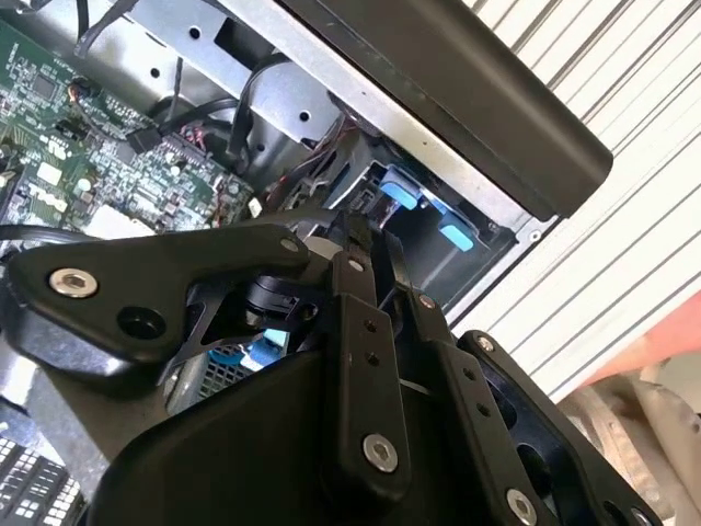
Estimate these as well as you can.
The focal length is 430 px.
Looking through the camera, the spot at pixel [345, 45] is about 140 mm away.
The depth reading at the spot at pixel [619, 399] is 722 mm.
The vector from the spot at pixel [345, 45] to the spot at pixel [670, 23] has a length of 285 mm.
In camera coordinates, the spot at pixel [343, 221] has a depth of 143 mm.
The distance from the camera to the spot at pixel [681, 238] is 373 mm.
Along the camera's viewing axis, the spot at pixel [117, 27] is 273 mm out.
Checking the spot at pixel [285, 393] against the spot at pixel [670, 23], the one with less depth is the spot at pixel [285, 393].
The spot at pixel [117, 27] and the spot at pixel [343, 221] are 238 mm apart.
